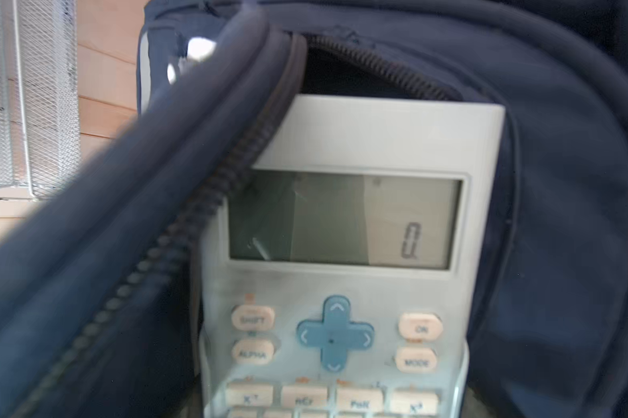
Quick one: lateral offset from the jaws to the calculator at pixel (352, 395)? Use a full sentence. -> Compared with the fingertips, the calculator sits off to the side by 0.8 cm to the right.
